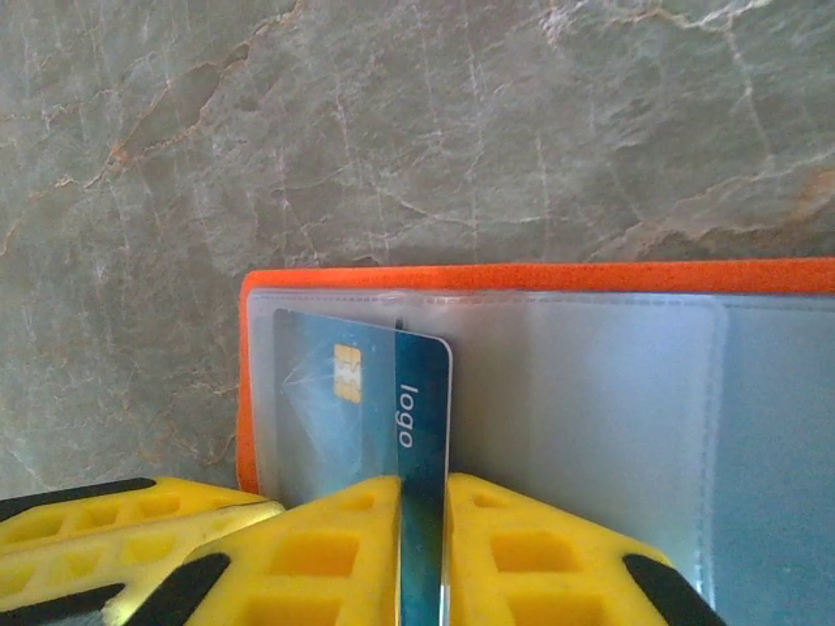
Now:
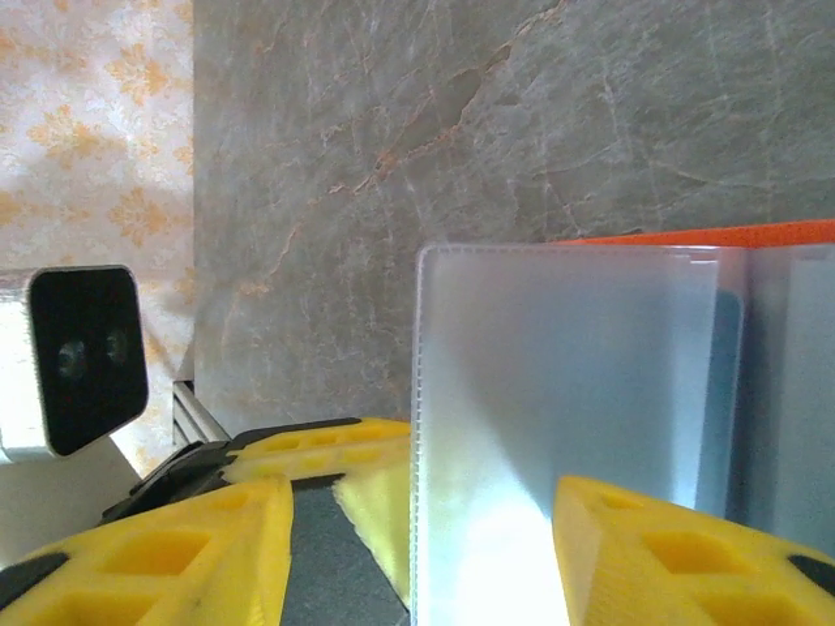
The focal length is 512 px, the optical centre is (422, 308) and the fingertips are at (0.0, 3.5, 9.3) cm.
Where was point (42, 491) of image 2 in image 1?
out of view
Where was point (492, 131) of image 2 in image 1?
[231, 137]
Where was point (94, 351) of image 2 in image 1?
out of view
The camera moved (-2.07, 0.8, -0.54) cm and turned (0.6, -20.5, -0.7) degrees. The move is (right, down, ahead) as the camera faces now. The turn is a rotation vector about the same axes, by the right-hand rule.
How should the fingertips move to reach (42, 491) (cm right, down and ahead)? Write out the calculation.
Same point in image 1: out of view, so can't triangulate
Depth ≈ 11.9 cm
Right of the camera ≈ -9.0 cm
Down from the camera ≈ 4.3 cm
Offset = (right, down, depth) - fingertips = (-9.0, 4.3, 11.9) - (0.0, 3.5, 9.3) = (-9.0, 0.8, 2.6) cm
Between the fingers? no
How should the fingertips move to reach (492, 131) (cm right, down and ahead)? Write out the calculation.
Same point in image 1: (231, 137)
Lens distortion: small
Without the rotation = (231, 137) rotated by (-0.6, 20.5, 0.7) degrees = (425, 152)
Disparity in x = 425 - 492 = -67 px
Pixels from centre = 425 - 422 = 3 px
Depth = (focal length · move right - pixels from centre · move ahead) / disparity = (512 · (-2.07) - 3 · (-0.54)) / (-67) = (-1059.84 - (-1.62)) / (-67) = -1058.22 / (-67) = 15.8 cm
Right of the camera = (x - centre x) · depth / focal length = (492 - 422) · 15.8 / 512 = 2.2 cm
Down from the camera = (y - centre y) · depth / focal length = (131 - 308) · 15.8 / 512 = -5.5 cm
Offset = (right, down, depth) - fingertips = (2.2, -5.5, 15.8) - (0.0, 3.5, 9.3) = (2.2, -9.0, 6.5) cm
Between the fingers? no
